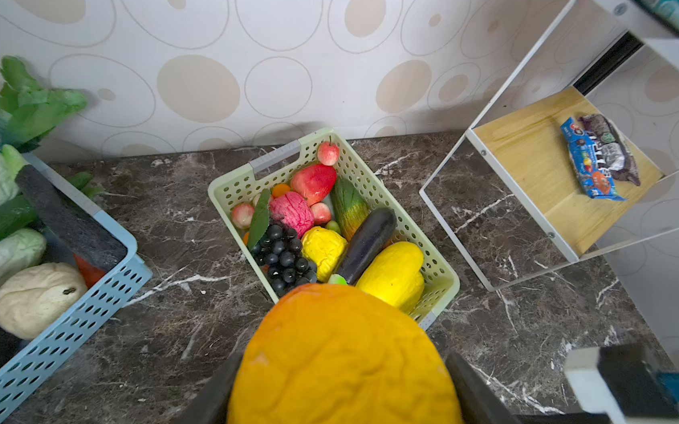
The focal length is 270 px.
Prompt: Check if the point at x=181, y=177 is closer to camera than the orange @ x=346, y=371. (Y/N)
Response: N

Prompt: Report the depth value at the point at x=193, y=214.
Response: 41.0 centimeters

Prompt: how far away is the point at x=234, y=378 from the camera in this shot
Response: 8.3 centimeters

